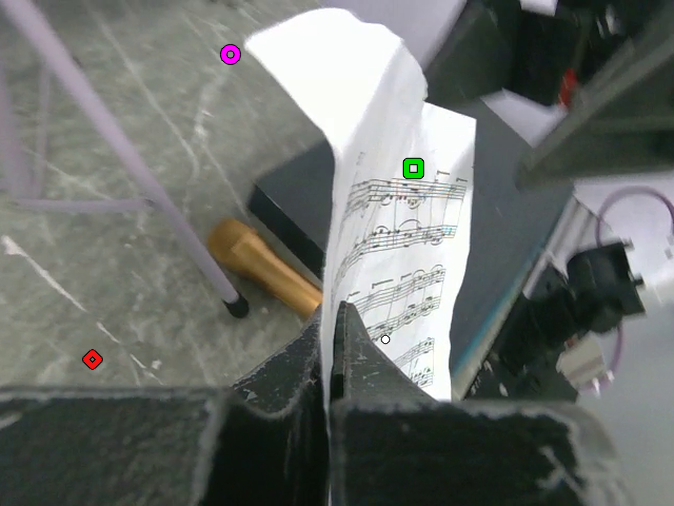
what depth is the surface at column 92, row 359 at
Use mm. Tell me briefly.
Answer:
It's roughly 390 millimeters from the lens.
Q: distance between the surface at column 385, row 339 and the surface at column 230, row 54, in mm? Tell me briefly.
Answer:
Roughly 568 millimeters in a straight line.
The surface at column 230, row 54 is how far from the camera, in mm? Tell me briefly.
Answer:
639 millimeters.
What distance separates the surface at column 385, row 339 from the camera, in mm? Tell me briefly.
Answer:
About 197 millimeters.
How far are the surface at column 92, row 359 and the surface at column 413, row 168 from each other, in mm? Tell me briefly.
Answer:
Around 346 millimeters.
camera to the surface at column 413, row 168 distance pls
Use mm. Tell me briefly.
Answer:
Roughly 164 millimeters from the viewpoint.
